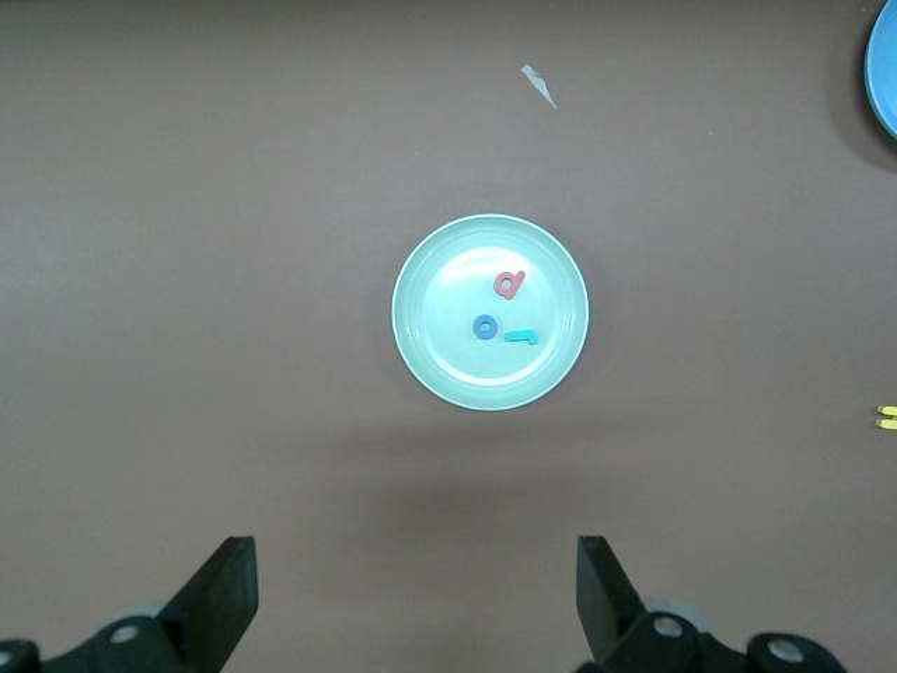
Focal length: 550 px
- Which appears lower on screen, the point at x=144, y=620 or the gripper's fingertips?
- the point at x=144, y=620
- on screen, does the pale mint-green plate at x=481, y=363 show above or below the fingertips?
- above
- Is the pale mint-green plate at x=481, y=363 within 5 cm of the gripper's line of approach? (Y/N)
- Y
